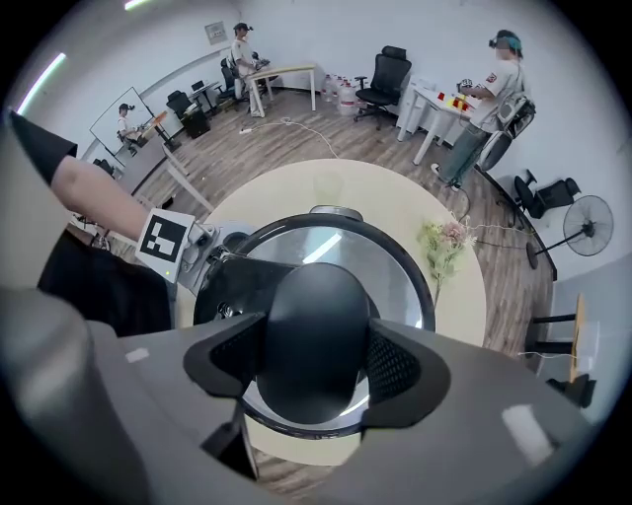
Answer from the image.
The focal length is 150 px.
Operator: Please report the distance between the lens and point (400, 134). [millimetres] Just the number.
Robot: 1640
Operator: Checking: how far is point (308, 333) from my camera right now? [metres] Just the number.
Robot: 0.098
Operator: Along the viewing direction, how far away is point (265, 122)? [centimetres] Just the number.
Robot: 207.1
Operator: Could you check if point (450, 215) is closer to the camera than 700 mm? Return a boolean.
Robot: True
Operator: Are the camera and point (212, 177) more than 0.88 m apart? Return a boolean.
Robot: True
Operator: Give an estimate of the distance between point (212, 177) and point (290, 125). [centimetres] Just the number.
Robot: 142.1
